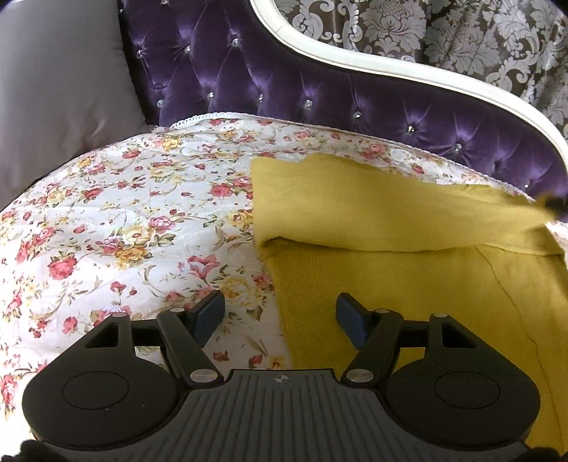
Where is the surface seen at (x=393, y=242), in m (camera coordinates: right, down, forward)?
(0.090, 0.004, 0.199)

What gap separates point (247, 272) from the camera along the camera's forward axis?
17.3 centimetres

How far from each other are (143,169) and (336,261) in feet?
0.804

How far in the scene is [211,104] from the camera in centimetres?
46.4

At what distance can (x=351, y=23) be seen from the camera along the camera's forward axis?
0.389m

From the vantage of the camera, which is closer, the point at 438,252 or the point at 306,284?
the point at 306,284

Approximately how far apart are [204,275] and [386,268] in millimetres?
127

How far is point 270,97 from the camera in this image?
44.6 cm

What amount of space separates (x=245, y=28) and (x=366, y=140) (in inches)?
12.61

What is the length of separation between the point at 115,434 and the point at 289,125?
42.3 centimetres

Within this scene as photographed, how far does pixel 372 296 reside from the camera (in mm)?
156

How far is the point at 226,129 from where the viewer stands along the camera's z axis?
0.392m

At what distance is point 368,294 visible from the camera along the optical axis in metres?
0.158

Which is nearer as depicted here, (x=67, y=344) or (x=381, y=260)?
(x=67, y=344)

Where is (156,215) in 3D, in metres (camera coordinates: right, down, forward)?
(-0.108, -0.020, 0.212)

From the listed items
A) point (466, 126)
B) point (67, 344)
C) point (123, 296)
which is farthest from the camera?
point (466, 126)

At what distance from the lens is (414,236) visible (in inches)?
8.25

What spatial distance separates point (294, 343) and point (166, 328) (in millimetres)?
72

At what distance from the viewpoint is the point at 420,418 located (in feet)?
0.137

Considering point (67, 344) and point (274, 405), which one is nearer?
point (274, 405)

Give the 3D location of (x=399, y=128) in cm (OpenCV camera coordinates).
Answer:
(20.8, -19.3, 40.6)

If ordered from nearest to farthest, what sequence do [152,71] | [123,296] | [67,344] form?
[67,344] < [123,296] < [152,71]

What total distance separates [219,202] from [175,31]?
42.3cm
